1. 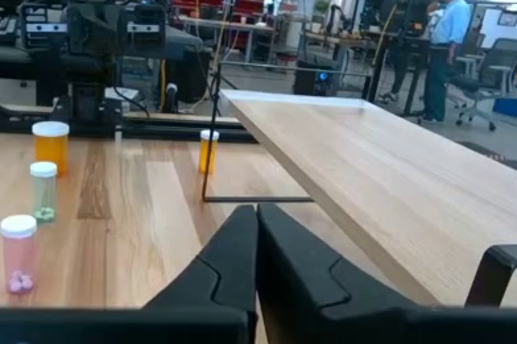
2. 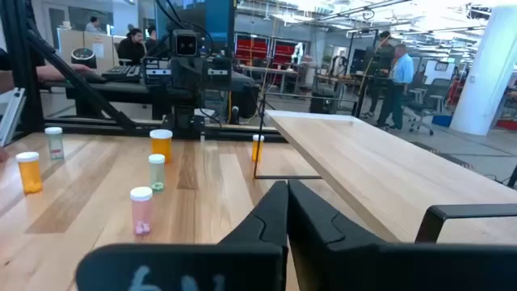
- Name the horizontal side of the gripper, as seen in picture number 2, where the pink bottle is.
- Left
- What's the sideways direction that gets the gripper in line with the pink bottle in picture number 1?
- Left
